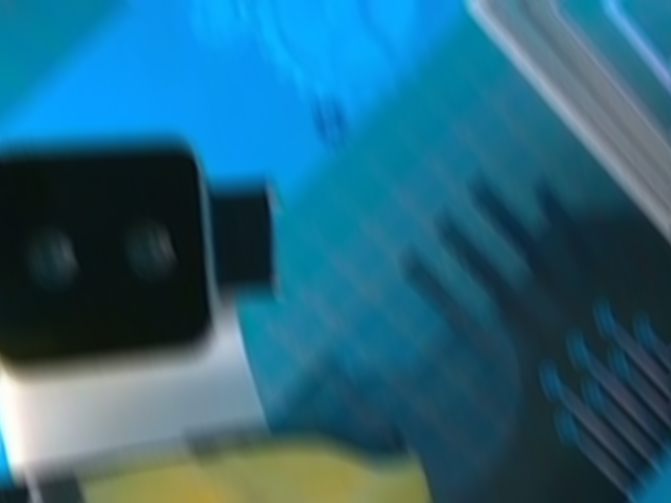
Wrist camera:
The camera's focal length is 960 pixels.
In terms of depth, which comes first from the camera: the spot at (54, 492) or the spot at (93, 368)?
spot at (54, 492)
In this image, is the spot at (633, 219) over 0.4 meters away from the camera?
Yes.
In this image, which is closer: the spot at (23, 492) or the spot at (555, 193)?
spot at (23, 492)
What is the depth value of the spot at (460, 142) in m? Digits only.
0.795
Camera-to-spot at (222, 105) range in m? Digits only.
0.741
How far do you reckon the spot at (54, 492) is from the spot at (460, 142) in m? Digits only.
0.688
